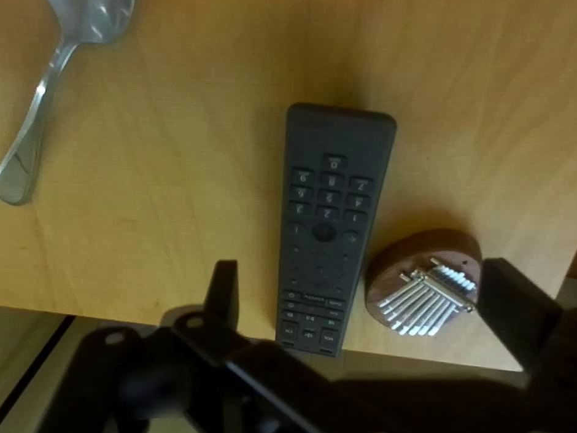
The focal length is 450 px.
Q1. The small thumb piano at (427, 285): less than 300 millimeters from camera?
A1. yes

Q2. I'd like to know the distance between the small thumb piano at (427, 285) and the spot at pixel (18, 296). (in mm) Reply in plain English.
A2. About 299 millimeters.

Q3. Does the spot at pixel (407, 390) or the spot at pixel (391, 312) sit farther from the camera? Reply in plain English.
A3. The spot at pixel (391, 312) is farther.

Q4. Say whether the spot at pixel (385, 150) is located less than 97 millimeters from the camera that shot this.
A4. no

